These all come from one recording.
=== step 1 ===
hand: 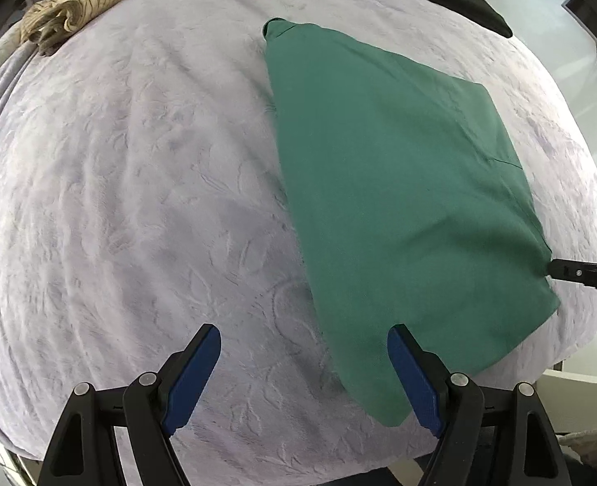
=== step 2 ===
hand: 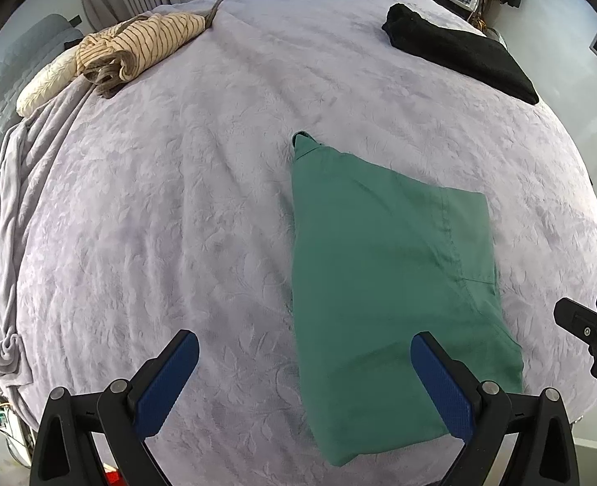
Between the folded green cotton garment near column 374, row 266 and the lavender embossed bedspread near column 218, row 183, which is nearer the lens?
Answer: It looks like the folded green cotton garment is nearer.
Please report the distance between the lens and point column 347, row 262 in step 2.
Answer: Looks like 11.0 inches.
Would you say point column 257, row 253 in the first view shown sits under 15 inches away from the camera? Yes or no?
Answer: yes
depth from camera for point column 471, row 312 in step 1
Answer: About 6.8 inches.
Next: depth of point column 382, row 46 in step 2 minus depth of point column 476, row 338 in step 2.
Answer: Approximately 9.3 inches.
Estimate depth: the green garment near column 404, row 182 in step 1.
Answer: Roughly 7.3 inches.
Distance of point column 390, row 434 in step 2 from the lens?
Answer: About 8.2 inches.
